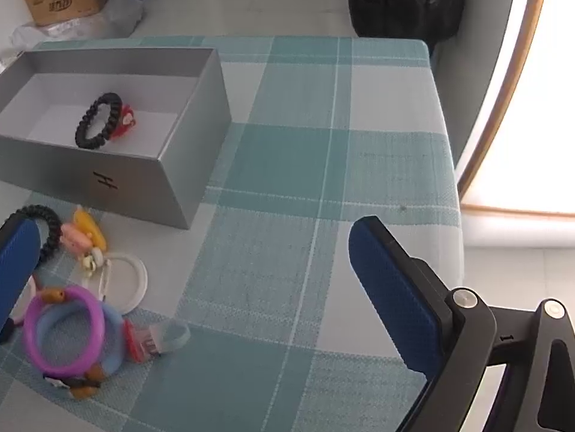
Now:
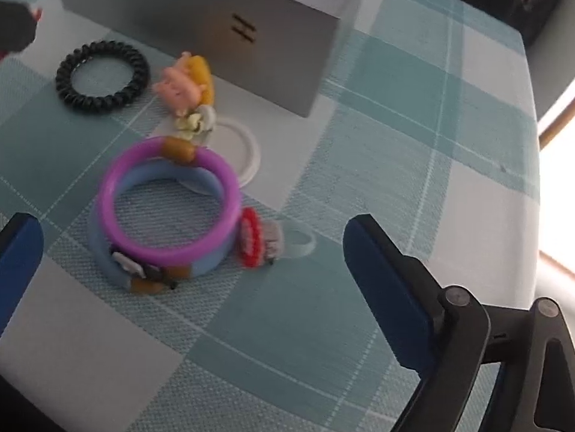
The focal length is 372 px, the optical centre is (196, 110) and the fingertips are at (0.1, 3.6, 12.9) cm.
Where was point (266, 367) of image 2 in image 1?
out of view
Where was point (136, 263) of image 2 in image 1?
[58, 380]
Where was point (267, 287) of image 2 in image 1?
[169, 377]
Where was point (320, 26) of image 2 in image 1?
[147, 170]
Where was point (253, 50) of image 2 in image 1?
[120, 193]
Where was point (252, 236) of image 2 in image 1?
[130, 340]
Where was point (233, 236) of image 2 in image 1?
[122, 343]
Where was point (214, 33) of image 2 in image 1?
[91, 186]
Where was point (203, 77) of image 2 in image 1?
[88, 227]
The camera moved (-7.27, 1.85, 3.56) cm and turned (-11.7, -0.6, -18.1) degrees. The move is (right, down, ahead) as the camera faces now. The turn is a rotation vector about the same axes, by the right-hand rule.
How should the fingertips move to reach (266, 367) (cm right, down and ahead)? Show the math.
Same point in image 1: out of view, so can't triangulate
Estimated depth ≈ 11.1 cm
Right of the camera ≈ 2.6 cm
Down from the camera ≈ 9.5 cm
From the fingertips = (right, down, depth) - fingertips = (2.6, 9.5, 11.1) - (0.1, 3.6, 12.9) = (2.5, 5.9, -1.8) cm
Is that point where the fingertips would close? no
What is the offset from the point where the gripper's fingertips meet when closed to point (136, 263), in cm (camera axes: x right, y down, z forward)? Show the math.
Same point in image 1: (58, 380)
Lens distortion: too large to triangulate
Estimated depth ≈ 11.6 cm
Right of the camera ≈ -2.0 cm
Down from the camera ≈ 5.2 cm
From the fingertips = (right, down, depth) - fingertips = (-2.0, 5.2, 11.6) - (0.1, 3.6, 12.9) = (-2.1, 1.6, -1.3) cm
Is that point where the fingertips would close? maybe
